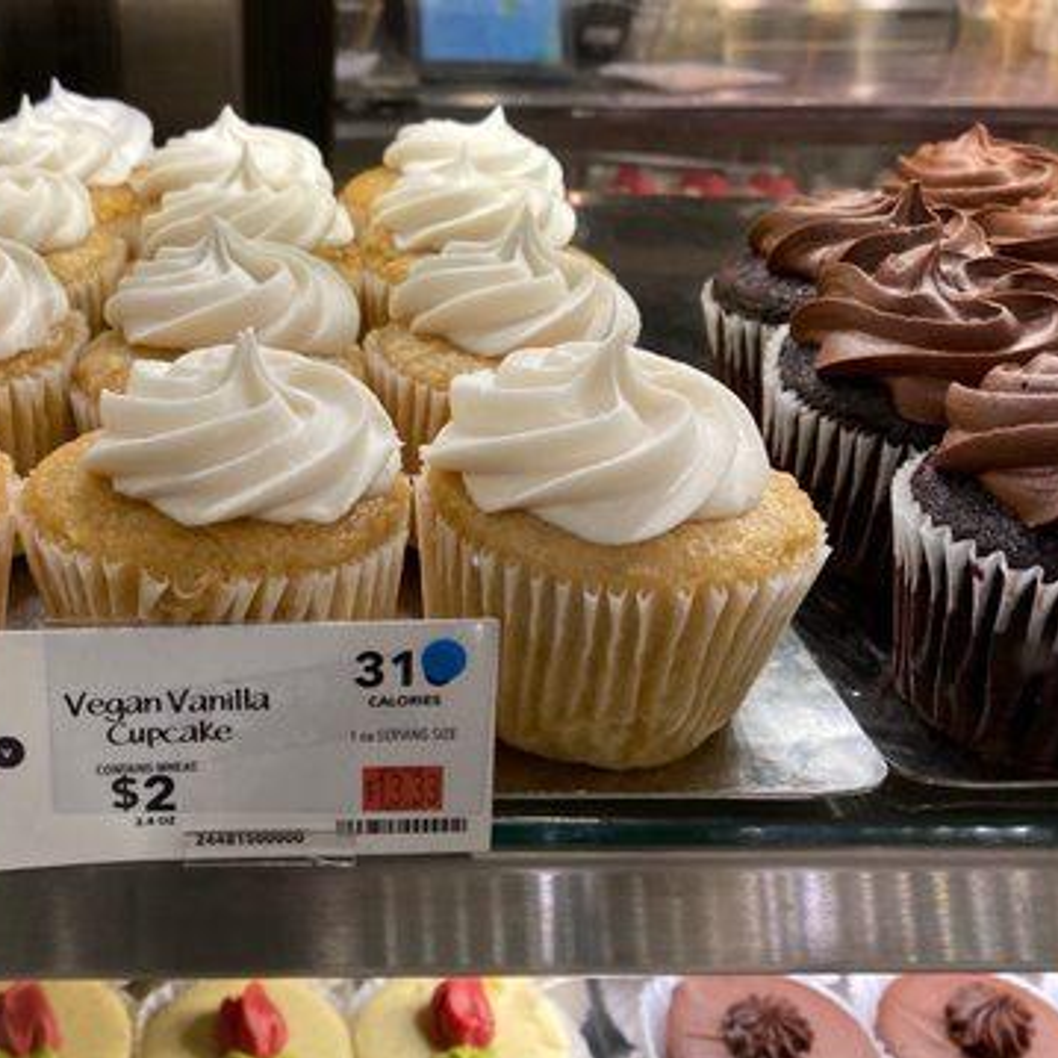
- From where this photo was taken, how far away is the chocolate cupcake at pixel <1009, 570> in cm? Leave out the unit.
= 44.5
